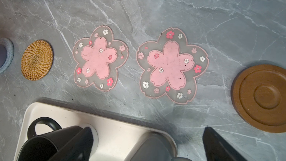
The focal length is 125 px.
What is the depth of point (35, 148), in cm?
21.2
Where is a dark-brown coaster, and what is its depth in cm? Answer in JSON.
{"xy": [270, 97], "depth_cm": 22.0}
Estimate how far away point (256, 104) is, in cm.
22.1
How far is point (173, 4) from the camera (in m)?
0.29
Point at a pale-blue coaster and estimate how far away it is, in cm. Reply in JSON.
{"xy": [8, 54], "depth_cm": 37.1}
